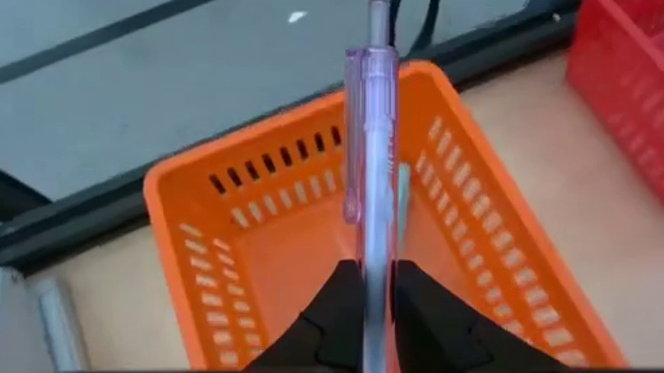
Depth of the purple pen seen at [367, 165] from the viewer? 107 mm.
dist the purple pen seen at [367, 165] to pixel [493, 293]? 89 mm.
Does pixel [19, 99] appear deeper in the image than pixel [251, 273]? Yes.
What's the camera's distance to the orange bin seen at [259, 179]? 171 mm.
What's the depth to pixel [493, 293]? 161 mm.
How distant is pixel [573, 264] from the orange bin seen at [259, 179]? 135 mm.
